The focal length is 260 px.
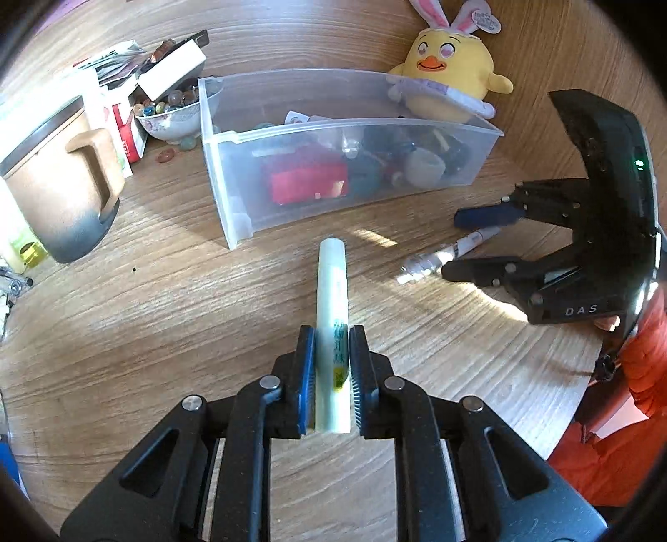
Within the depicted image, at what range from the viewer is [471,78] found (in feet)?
0.793

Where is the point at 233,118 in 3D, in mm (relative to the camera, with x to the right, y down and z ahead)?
(-103, -156, 215)

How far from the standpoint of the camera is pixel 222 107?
200mm

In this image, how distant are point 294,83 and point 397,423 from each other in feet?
0.933

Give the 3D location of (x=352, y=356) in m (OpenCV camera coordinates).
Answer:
(0.007, 0.033, 0.094)

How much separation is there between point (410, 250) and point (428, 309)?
4.5cm

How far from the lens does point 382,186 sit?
0.183 m

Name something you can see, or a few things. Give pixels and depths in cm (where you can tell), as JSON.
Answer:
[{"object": "pen", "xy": [450, 249], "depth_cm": 16.7}, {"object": "clear plastic bin", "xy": [234, 138]}, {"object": "pale green tube", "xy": [331, 292], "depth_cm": 12.6}, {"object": "brown mug", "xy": [62, 179]}, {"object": "yellow plush chick", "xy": [450, 62]}]

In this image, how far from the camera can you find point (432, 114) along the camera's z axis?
0.816 ft

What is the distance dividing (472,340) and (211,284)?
0.526ft

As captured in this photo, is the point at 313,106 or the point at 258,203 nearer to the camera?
the point at 258,203

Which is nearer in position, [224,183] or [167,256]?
[224,183]

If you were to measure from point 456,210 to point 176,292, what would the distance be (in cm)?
22.9

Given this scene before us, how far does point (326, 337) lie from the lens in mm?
111

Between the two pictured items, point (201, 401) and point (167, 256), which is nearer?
point (201, 401)

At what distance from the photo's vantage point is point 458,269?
5.81 inches

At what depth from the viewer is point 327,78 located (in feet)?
0.719

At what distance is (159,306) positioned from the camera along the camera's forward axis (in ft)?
0.409
